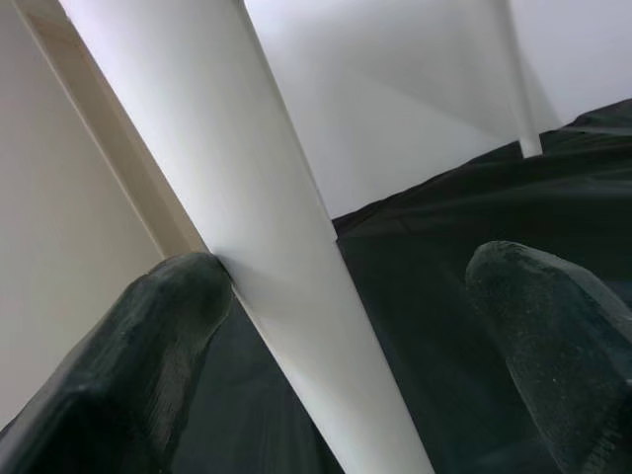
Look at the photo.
What is the distance between the camera and the spot at pixel (482, 263)? Measure in cm. Roughly is fine.
9 centimetres
Does the spot at pixel (212, 51) sit beyond the 10 centimetres mark from the camera? Answer yes or no.
no
Which object, the spot at pixel (247, 224) or the spot at pixel (562, 356), has more distance to the camera?
the spot at pixel (247, 224)
